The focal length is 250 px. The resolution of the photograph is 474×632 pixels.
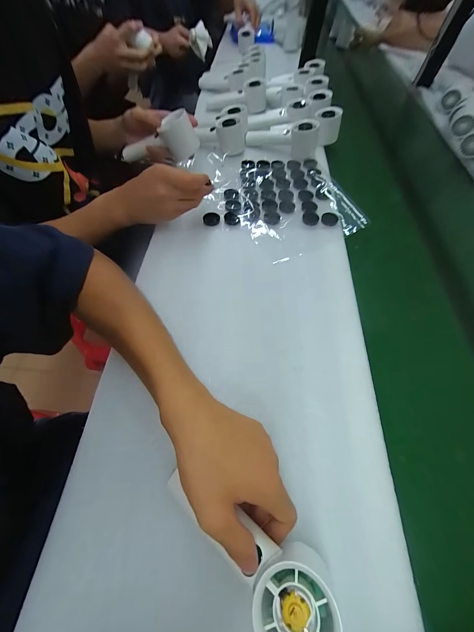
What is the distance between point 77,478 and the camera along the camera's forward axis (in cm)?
24.6

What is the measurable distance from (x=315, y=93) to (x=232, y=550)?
0.86 meters

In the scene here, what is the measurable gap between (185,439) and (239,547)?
82mm

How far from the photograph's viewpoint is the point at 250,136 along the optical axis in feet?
1.93

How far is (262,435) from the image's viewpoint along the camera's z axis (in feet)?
0.73

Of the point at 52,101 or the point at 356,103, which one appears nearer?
the point at 52,101

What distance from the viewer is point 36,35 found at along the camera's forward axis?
427mm

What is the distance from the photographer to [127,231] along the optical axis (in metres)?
0.44

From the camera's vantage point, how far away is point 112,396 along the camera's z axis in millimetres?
273

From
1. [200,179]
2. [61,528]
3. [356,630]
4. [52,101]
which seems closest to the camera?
[356,630]

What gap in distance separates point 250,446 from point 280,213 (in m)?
0.41

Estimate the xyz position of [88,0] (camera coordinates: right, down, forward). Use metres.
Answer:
(-0.384, -0.812, 0.651)

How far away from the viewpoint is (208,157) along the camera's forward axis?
1.759 ft

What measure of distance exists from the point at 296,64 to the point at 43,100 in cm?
82.3

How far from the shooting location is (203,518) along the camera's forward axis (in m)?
0.17

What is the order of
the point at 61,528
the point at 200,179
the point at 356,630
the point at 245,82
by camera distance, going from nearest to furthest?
the point at 356,630, the point at 61,528, the point at 200,179, the point at 245,82

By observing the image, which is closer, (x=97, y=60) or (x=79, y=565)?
(x=79, y=565)

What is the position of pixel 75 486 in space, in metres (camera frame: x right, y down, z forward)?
(-0.155, 0.163, 0.242)

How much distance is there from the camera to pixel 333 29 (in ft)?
3.92

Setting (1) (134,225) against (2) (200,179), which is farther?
(1) (134,225)

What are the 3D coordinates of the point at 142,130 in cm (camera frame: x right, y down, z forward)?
(-17.8, -34.9, 47.5)

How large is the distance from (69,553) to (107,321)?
201 mm

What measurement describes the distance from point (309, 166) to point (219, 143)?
0.21m
